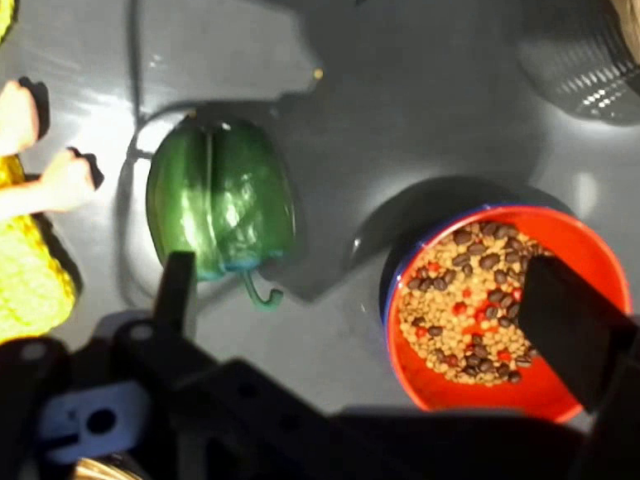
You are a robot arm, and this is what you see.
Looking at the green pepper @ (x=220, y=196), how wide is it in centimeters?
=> About 7.3 cm
